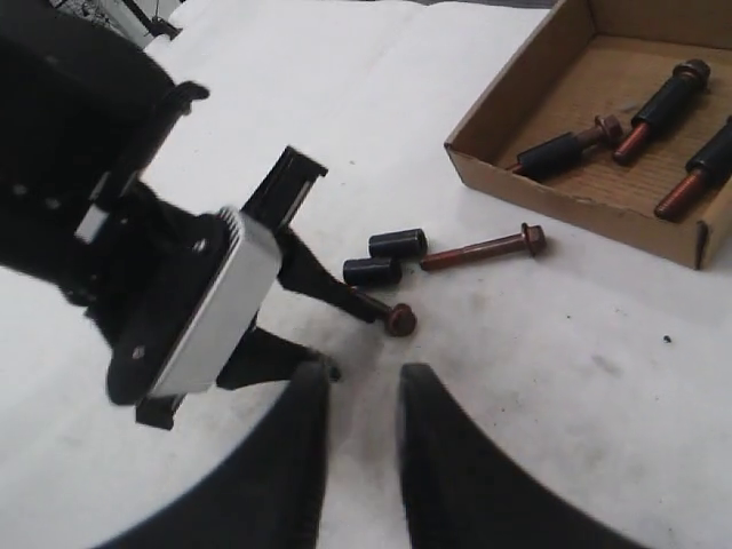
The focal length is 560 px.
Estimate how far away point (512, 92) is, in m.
0.362
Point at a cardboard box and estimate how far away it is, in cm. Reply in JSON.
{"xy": [598, 56], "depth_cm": 38.4}
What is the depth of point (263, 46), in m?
0.611
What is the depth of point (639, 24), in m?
0.371
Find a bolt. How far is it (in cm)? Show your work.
Pixel: (532, 240)
Edge pixels: (431, 254), (545, 237)
Apparent size = sqrt((545 - 431)**2 + (254 - 237)**2) = 115 px
True size ~ 6.8 cm
Depth = focal length * true size / apparent size = 560 * 6.8 / 115 = 33.1 cm
